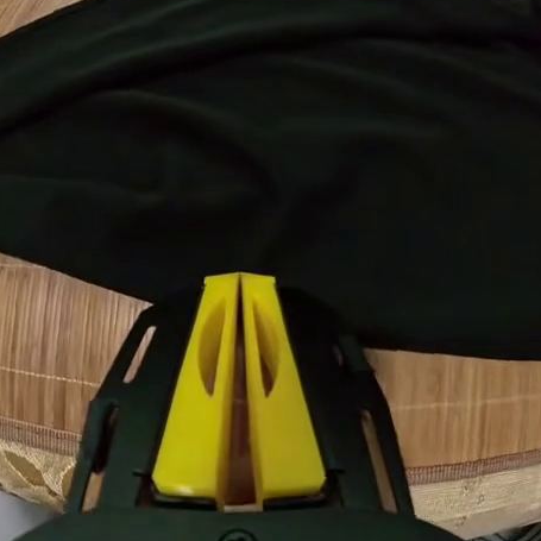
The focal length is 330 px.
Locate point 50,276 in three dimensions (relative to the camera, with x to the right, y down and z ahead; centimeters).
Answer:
(-18.3, 0.3, 23.8)

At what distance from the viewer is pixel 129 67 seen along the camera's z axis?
0.907 ft

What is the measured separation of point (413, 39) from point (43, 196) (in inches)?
15.38

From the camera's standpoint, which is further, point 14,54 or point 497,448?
point 14,54

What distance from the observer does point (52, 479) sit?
206mm

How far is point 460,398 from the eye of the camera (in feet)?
0.730

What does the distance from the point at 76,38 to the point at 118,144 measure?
0.609ft

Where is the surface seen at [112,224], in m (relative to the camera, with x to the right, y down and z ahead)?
(-0.124, -0.038, 0.242)

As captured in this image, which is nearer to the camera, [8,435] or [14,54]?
[8,435]

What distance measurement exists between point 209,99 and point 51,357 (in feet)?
0.844

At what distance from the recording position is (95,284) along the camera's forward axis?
0.239m

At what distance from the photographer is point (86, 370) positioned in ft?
0.733

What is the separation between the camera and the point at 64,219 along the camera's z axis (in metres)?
0.243

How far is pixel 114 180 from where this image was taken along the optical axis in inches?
9.96

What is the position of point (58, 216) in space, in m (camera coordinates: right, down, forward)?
(-0.178, -0.048, 0.244)

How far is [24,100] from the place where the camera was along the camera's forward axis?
0.898 ft

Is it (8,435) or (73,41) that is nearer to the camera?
(8,435)

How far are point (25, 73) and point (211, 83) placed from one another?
0.239 meters

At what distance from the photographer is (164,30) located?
0.288 m

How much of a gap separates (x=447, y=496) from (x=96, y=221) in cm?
35.9

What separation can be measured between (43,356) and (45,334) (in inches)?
0.71
